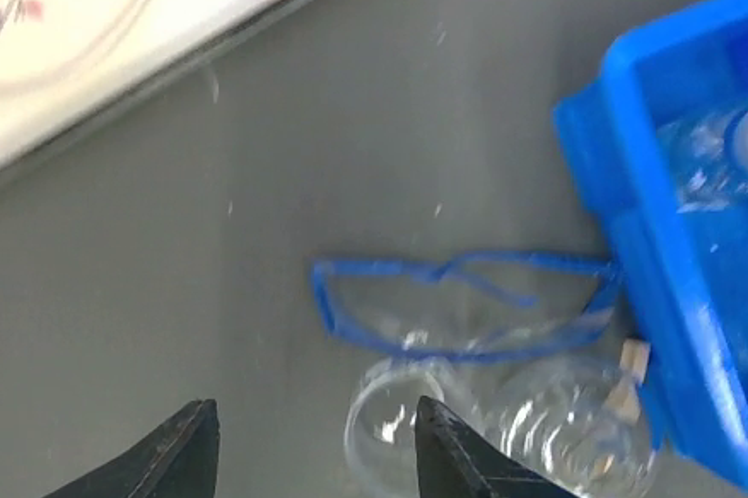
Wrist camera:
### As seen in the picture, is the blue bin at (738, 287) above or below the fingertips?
above

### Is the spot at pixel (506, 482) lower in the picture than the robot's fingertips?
yes

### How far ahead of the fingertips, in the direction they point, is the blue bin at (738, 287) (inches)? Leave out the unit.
5.8

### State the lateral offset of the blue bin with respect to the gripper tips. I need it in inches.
8.2 to the right

